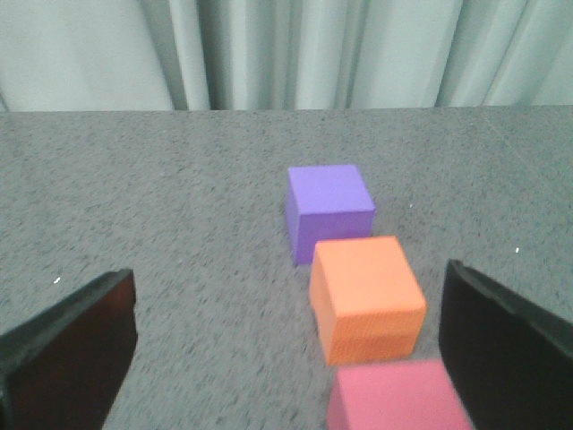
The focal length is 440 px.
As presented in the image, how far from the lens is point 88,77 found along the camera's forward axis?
20.53 inches

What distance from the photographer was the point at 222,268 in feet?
1.19

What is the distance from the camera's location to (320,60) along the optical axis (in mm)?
543

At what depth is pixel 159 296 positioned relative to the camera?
339 millimetres

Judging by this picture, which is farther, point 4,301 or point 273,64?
point 273,64

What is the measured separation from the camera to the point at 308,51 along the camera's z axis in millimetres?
539

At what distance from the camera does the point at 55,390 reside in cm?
6.9

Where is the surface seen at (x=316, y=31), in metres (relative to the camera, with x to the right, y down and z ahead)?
(0.034, -0.192, 0.519)

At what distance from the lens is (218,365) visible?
0.30 meters

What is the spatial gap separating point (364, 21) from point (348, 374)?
1.449 feet

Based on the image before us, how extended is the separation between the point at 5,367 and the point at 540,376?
78 millimetres

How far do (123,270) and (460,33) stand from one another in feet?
1.88

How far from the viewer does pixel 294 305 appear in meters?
0.34

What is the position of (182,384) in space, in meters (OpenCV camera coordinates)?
(-0.068, 0.123, 0.287)

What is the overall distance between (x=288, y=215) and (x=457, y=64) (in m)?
0.35

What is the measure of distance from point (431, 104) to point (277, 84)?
212 millimetres

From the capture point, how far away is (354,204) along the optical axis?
0.34 m

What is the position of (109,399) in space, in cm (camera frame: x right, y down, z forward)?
(-3.4, 3.9, 8.6)

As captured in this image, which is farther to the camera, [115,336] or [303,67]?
[303,67]

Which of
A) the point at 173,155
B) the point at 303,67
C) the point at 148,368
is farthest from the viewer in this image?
the point at 303,67

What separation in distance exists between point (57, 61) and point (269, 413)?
447mm

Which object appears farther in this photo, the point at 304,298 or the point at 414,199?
the point at 414,199

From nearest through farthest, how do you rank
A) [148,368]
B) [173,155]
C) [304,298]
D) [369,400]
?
[369,400] < [148,368] < [304,298] < [173,155]
